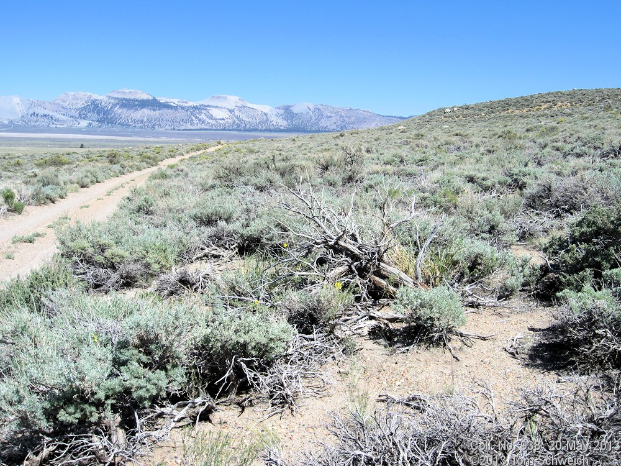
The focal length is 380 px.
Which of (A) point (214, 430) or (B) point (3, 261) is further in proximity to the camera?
(B) point (3, 261)

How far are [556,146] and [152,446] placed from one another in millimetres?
17589

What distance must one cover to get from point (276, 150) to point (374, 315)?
78.6 ft

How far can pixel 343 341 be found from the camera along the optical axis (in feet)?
11.5

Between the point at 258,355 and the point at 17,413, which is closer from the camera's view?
the point at 17,413

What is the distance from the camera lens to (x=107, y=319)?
10.2ft

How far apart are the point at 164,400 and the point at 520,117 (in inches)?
1675

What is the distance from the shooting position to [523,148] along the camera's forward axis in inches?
639

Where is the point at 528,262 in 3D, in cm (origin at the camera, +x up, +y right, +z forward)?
(-36, 265, 465)

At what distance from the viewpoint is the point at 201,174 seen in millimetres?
15086

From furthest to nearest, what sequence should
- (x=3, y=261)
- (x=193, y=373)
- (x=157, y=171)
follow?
(x=157, y=171)
(x=3, y=261)
(x=193, y=373)

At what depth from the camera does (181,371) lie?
2.68 meters

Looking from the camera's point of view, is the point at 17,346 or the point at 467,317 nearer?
the point at 17,346

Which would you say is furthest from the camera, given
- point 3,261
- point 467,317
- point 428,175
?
point 428,175

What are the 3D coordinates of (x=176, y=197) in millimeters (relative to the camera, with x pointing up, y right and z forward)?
(893, -3408, 9742)

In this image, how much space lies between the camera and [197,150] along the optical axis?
130 feet

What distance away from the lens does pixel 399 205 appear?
24.2ft

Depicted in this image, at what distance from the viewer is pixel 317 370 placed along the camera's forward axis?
3172 mm

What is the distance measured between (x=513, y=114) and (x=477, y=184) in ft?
125

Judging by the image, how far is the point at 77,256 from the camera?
581 cm

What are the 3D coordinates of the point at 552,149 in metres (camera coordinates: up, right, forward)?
(3.35, 9.71, 15.36)

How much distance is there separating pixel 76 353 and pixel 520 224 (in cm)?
662

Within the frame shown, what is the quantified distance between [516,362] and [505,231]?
3.75 m
